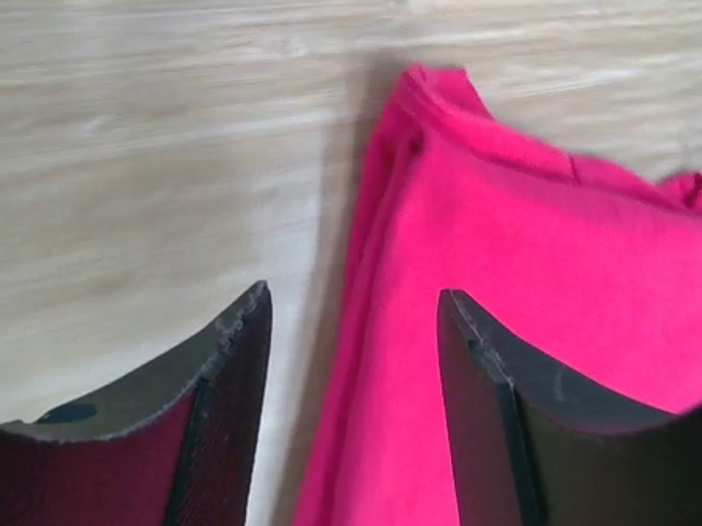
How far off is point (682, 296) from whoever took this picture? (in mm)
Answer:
Somewhere near 251 millimetres.
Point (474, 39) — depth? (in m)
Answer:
I'd estimate 0.214 metres.
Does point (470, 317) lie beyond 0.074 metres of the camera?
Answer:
yes
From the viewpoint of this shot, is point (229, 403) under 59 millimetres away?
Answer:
no
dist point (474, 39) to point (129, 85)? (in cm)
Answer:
Estimated: 11.9 centimetres.
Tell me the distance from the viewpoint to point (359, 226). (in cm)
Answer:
I'd say 20.3 centimetres.
